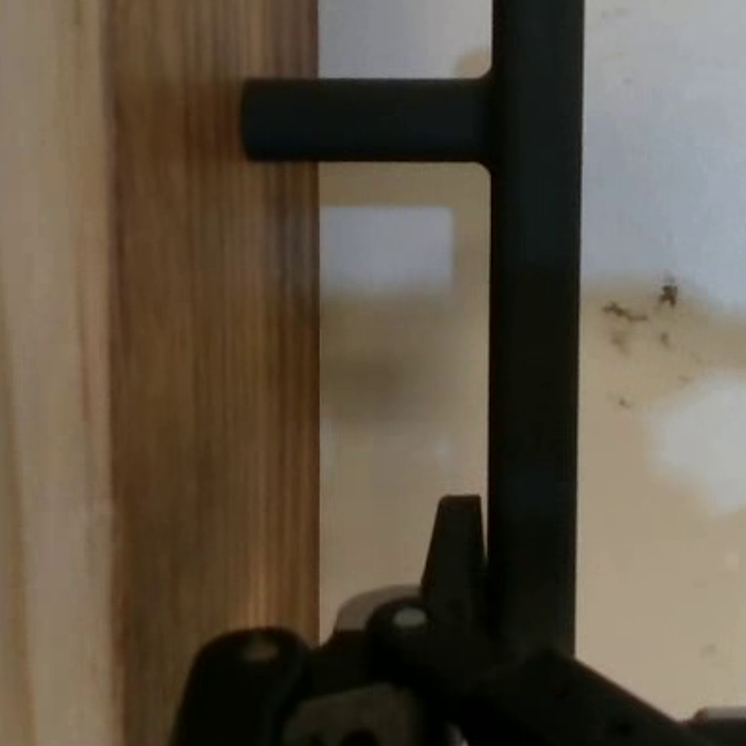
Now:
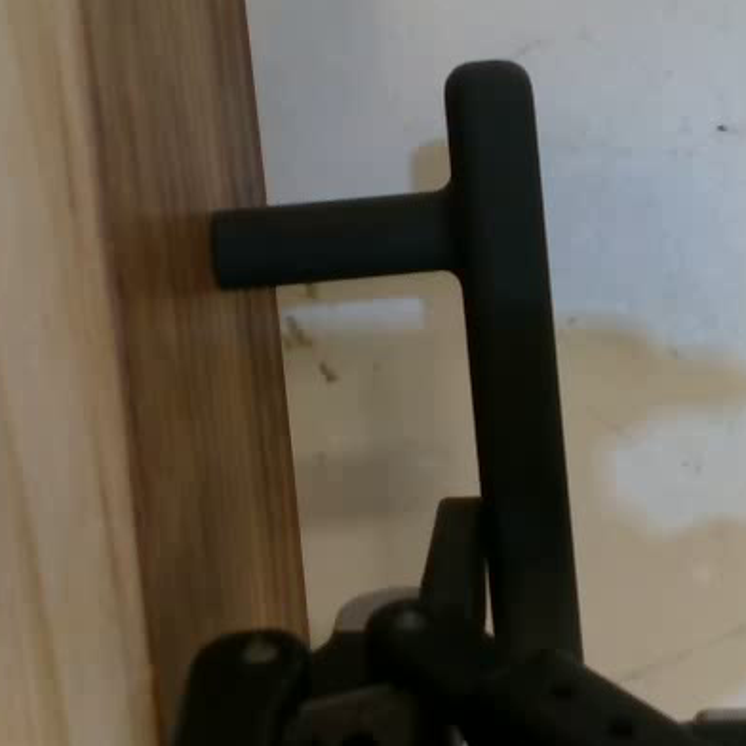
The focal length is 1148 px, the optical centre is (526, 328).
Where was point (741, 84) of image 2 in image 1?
out of view
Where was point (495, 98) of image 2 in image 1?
moved
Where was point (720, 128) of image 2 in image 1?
out of view
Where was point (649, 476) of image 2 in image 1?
out of view
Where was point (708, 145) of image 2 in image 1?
out of view
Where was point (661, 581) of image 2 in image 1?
out of view
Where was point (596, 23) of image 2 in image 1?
out of view
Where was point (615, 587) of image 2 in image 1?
out of view
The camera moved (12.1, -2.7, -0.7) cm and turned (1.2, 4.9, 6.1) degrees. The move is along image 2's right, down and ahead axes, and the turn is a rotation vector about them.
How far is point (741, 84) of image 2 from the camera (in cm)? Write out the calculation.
Match in image 1: out of view, so can't triangulate
Estimated depth: about 25.9 cm
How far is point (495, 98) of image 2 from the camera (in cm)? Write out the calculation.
Match in image 1: it moved, so can't triangulate
Estimated depth: about 19.1 cm
